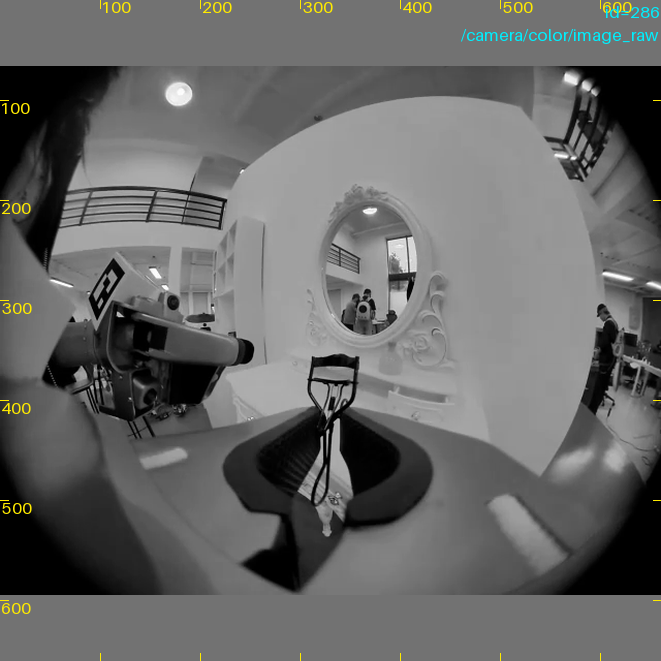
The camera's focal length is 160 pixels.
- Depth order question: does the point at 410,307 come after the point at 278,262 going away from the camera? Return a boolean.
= False
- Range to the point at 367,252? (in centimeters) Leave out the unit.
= 61.5
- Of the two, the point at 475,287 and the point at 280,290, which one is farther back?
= point at 280,290
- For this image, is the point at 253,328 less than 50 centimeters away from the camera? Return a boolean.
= False
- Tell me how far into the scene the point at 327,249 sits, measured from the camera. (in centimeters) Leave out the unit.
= 71.9
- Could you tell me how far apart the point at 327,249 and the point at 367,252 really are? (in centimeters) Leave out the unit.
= 21.1
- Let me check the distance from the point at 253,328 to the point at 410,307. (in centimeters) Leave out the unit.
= 117.8
